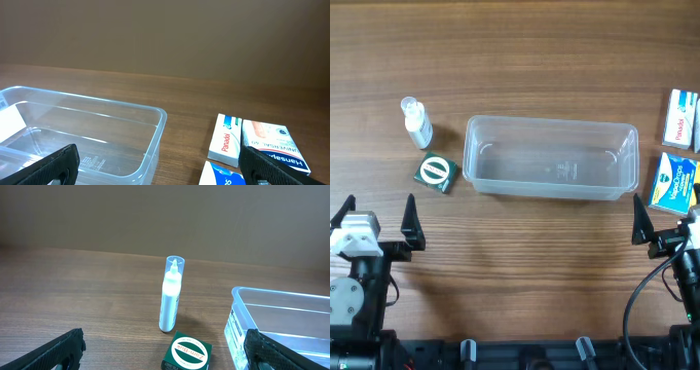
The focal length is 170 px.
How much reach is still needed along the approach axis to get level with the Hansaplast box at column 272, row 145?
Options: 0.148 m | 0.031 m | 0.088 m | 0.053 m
0.148 m
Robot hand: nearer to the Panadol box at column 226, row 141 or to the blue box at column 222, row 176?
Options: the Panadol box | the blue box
the blue box
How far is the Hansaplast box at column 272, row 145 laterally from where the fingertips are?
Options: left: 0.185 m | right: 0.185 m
right: 0.185 m
